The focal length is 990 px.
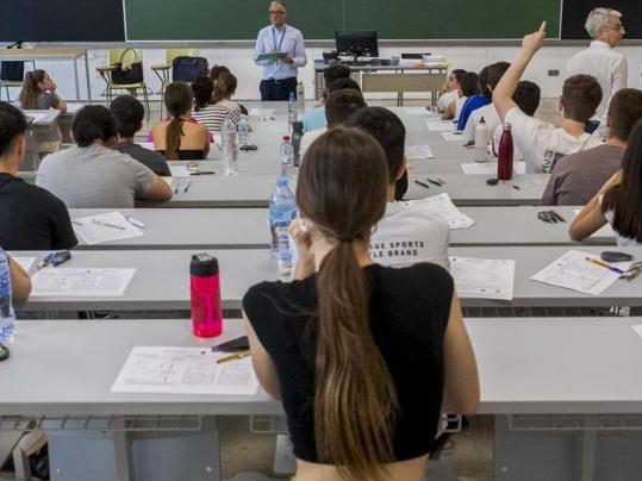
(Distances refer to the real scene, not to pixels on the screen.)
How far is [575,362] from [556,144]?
2.74 meters

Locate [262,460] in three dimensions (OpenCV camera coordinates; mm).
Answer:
(-222, 837, 3719)

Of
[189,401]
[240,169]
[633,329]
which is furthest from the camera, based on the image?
[240,169]

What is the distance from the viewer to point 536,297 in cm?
312

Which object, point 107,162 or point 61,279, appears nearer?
point 61,279

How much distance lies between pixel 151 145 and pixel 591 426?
4353 millimetres

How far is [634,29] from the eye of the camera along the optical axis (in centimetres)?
1206

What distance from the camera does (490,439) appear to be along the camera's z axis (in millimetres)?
3844

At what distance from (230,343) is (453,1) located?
10021 millimetres

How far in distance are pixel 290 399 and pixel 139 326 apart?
99 cm

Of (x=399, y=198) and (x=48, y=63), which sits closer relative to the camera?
(x=399, y=198)

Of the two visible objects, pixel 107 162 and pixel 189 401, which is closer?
pixel 189 401

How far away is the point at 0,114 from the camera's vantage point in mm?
3566

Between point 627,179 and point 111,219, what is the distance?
2.06 meters

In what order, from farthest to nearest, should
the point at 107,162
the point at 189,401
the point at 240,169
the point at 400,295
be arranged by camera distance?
the point at 240,169, the point at 107,162, the point at 189,401, the point at 400,295

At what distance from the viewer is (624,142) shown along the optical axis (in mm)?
4394

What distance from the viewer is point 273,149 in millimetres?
6247

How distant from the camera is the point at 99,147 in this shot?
4.55m

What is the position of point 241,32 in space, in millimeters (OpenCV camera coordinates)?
(-959, -2490, 11983)

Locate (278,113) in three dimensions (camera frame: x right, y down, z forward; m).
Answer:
(-0.34, -1.00, 7.85)

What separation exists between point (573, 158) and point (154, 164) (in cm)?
214

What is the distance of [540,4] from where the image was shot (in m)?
12.0

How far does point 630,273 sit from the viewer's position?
3.28 m
